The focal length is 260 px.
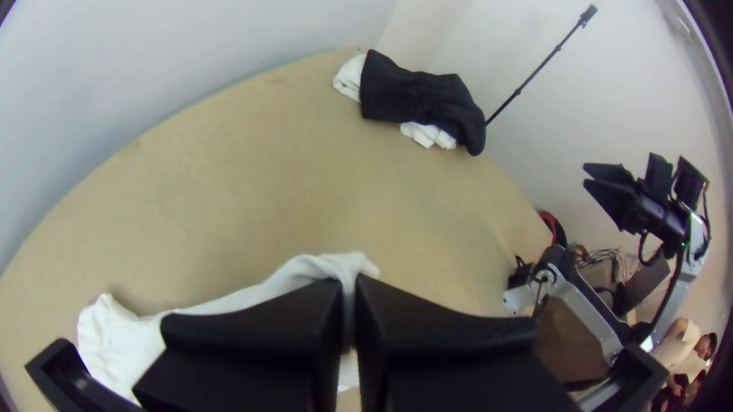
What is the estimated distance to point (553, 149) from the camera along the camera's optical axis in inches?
53.30

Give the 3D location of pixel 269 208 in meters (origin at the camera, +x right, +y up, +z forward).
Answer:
(-0.110, 0.004, 0.356)

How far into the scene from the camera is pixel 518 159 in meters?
1.597

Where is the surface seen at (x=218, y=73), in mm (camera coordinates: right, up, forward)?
(-265, 283, 441)

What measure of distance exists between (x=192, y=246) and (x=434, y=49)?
179.1 cm

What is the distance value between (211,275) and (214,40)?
41.1cm

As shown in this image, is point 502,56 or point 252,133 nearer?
point 252,133

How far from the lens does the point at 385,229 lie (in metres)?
0.401

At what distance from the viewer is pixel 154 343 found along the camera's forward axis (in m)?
0.218

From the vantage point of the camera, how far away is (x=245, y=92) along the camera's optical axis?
43.5 centimetres

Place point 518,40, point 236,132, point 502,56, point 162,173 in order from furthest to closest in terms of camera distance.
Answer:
1. point 502,56
2. point 518,40
3. point 236,132
4. point 162,173

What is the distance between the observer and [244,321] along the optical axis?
0.156 ft

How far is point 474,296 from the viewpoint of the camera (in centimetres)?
39.9

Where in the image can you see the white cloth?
(298,273)

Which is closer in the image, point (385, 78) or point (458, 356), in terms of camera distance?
point (458, 356)

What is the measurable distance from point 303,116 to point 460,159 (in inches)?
13.51

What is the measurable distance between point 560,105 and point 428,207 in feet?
5.033

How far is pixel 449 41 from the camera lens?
55.80 inches
